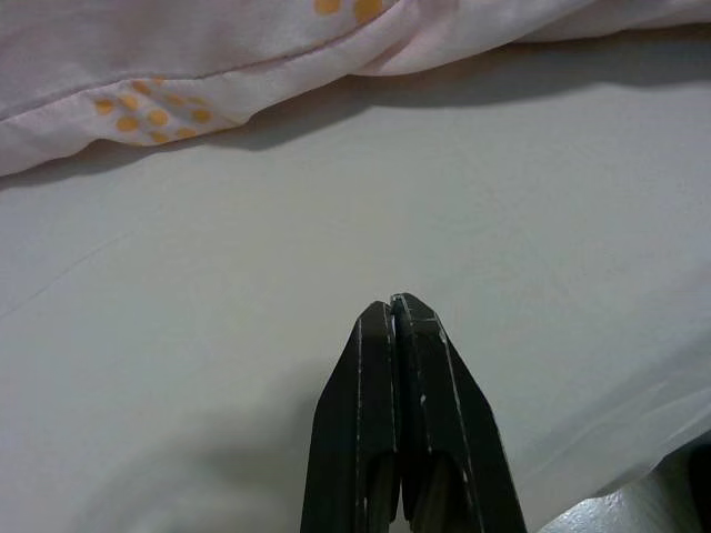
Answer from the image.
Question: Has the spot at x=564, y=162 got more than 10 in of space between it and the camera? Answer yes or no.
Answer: no

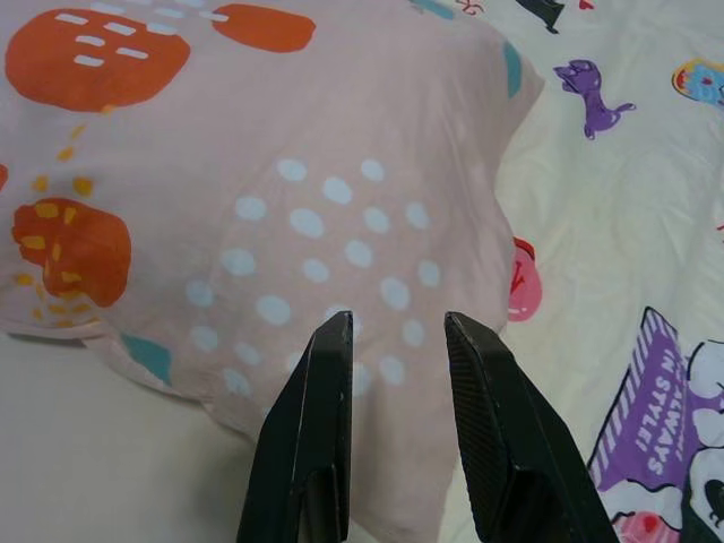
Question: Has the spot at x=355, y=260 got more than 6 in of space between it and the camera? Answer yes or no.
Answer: yes

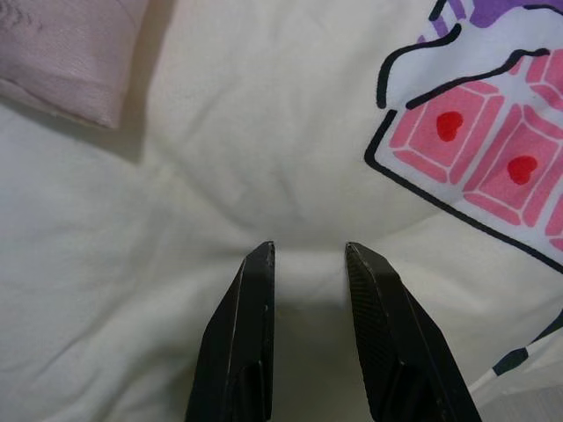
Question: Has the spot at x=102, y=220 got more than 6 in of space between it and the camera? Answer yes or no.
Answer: no

